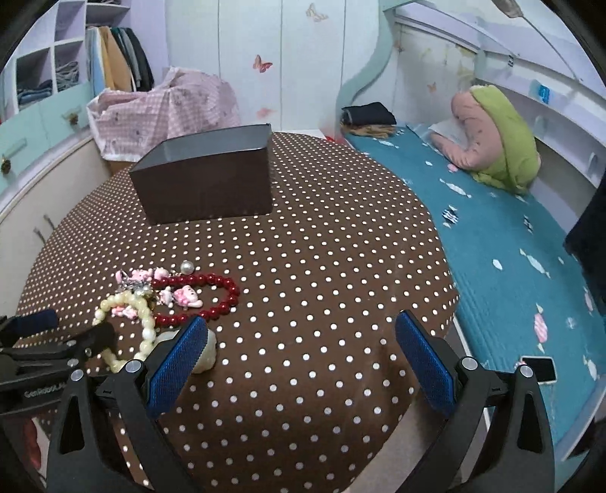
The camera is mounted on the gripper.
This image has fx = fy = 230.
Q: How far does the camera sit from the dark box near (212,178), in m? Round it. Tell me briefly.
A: From the viewpoint of this photo, the dark box near (212,178) is 0.20 metres away.
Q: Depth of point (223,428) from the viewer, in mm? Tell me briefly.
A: The distance between the lens and point (223,428) is 95 millimetres.
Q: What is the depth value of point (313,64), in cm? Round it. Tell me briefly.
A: The distance from the camera to point (313,64) is 115 centimetres.
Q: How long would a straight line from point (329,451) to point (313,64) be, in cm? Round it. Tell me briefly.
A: Straight-line distance, point (329,451) to point (313,64): 168 centimetres.
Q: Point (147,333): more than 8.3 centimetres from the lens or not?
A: Yes.
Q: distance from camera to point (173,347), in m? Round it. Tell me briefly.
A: The range from the camera to point (173,347) is 0.08 metres.
